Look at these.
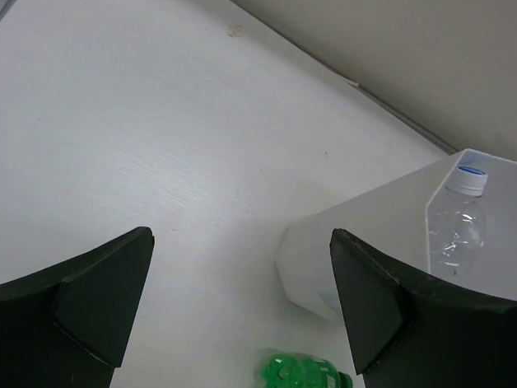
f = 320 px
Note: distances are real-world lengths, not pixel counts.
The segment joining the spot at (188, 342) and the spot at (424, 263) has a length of 322 millimetres.
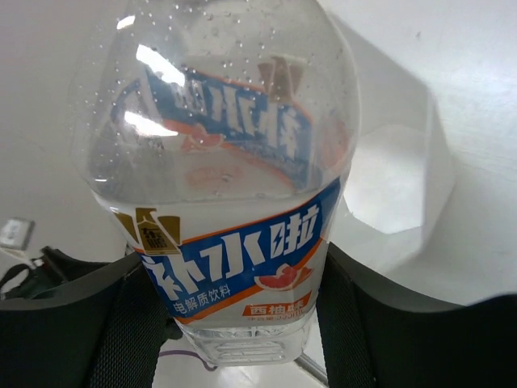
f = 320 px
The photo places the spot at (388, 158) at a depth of 454 millimetres.
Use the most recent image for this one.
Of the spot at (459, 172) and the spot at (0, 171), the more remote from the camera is the spot at (0, 171).
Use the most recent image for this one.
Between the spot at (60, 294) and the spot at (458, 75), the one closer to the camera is the spot at (60, 294).
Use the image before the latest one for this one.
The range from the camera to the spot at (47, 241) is 378 millimetres.
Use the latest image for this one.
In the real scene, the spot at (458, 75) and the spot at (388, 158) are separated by 132 millimetres, point to point.
